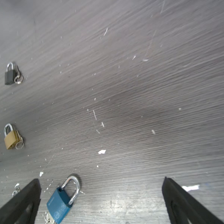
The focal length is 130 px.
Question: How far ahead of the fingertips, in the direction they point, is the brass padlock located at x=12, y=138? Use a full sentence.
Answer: To be level with the brass padlock located at x=12, y=138, the gripper must still advance 6.4 in.

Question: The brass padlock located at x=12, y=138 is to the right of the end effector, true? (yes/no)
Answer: no

